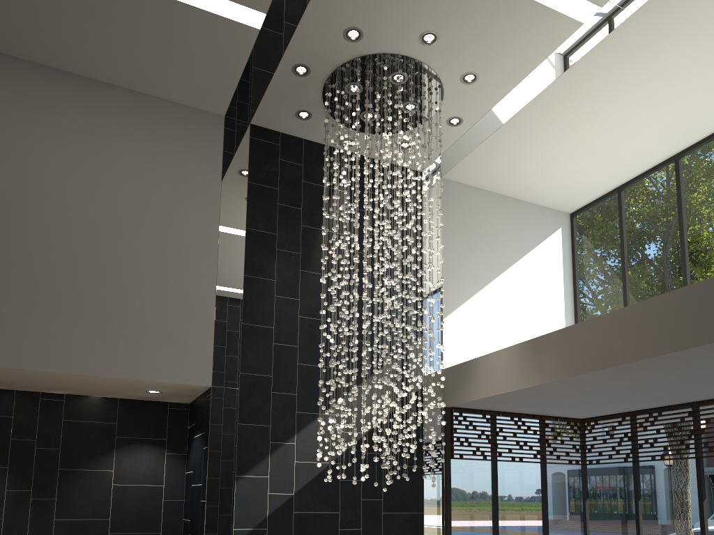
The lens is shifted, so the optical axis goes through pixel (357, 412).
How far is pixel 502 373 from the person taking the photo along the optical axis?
663 centimetres

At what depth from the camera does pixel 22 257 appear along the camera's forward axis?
5.77 m

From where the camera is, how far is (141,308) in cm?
618

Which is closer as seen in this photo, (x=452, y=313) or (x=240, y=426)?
(x=240, y=426)

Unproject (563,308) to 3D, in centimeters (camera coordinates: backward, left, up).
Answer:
(-875, -300, 150)

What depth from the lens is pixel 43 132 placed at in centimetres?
599

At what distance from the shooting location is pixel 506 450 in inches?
314

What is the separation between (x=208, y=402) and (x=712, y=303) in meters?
4.75

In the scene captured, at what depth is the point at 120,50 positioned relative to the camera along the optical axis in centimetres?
587

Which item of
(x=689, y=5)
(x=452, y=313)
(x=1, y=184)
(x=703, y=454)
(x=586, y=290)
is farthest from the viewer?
(x=586, y=290)

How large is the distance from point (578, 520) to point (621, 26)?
19.1ft

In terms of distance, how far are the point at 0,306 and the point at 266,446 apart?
9.43 ft

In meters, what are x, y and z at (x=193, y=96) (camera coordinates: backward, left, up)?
(-6.52, 1.77, 3.42)

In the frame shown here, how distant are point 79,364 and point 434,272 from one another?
4.41 m

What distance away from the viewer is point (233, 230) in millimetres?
6721

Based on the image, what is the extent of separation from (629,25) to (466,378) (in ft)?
12.4

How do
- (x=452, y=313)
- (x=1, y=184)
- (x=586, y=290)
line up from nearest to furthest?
(x=1, y=184), (x=452, y=313), (x=586, y=290)

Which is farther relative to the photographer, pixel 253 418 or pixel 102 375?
pixel 253 418

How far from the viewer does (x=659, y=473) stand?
739 centimetres

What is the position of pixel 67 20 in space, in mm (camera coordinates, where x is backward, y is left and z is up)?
(-5506, 2653, 3586)

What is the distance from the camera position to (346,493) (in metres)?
6.90

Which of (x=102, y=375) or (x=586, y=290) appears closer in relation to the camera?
(x=102, y=375)

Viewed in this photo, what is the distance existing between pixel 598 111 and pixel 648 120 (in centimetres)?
65
